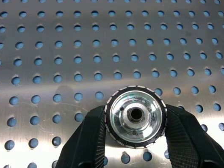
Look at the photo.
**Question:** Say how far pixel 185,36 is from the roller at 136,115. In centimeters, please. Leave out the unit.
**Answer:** 12.0

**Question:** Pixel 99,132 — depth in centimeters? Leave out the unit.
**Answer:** 7.1

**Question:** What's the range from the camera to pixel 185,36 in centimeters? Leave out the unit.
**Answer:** 17.1

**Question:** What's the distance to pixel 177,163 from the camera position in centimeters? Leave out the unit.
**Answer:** 7.5

